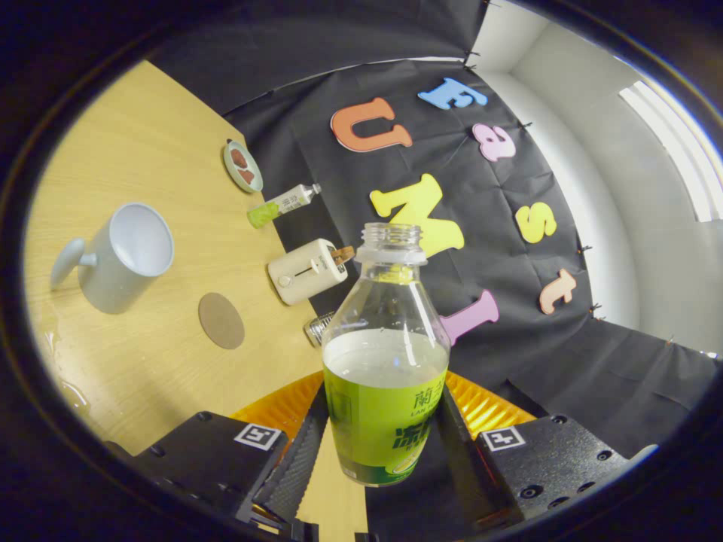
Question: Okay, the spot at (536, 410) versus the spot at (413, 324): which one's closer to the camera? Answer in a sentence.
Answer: In the comparison between the spot at (536, 410) and the spot at (413, 324), the closer to the camera is the spot at (413, 324).

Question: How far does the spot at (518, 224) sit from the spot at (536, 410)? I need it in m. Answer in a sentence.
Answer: In the real scene, the spot at (536, 410) and the spot at (518, 224) are separated by 0.902 m, point to point.

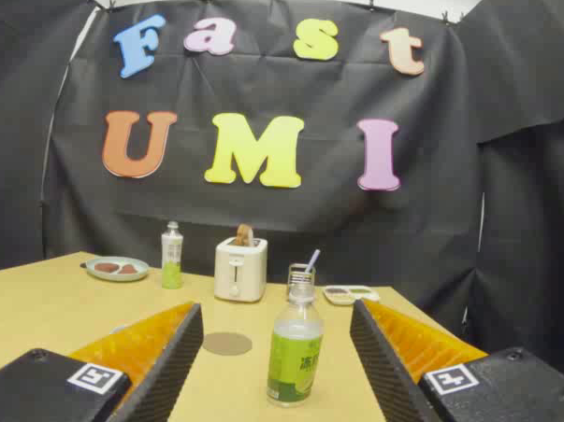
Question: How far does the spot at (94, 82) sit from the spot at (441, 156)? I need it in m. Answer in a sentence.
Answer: In the real scene, the spot at (441, 156) and the spot at (94, 82) are separated by 1.505 m, point to point.

